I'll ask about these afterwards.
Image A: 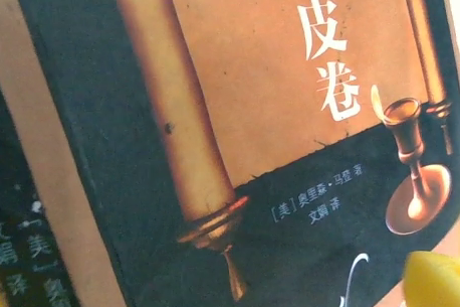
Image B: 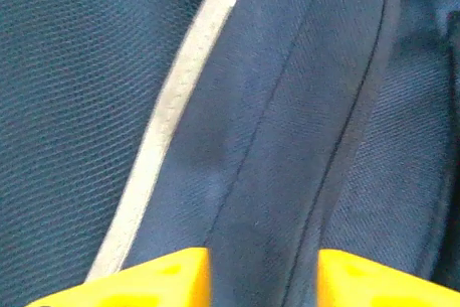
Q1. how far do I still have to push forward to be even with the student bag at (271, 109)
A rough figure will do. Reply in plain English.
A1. The gripper's remaining advance to be level with the student bag at (271, 109) is 0.06 m.

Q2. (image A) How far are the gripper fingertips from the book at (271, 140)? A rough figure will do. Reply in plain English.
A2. The book at (271, 140) is located 0.03 m from the end effector's fingertips.

